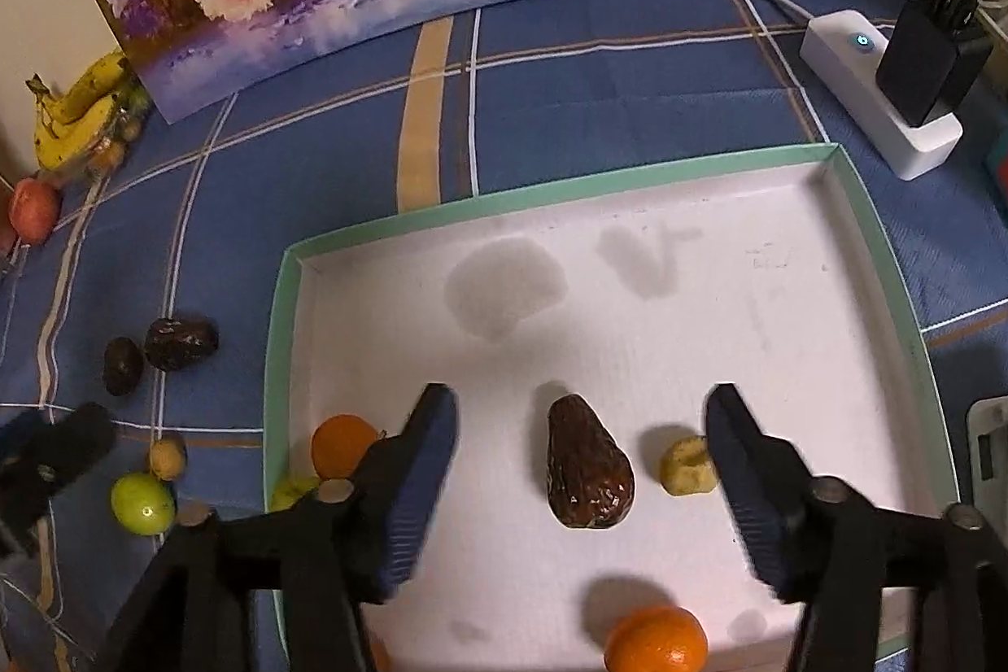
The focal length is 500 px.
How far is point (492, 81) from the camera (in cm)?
29.4
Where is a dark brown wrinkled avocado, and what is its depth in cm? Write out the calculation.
Position in the image: (590, 475)
Opposite edges: (547, 461), (629, 461)
Size in pixels = 629 - 547 = 82 px
Actual size: about 3.0 cm
Depth = focal length * actual size / size in pixels = 500 * 3.0 / 82 = 18.3 cm
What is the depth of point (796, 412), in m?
0.192
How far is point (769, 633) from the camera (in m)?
0.154
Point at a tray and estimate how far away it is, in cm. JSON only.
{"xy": [635, 288], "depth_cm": 22.6}
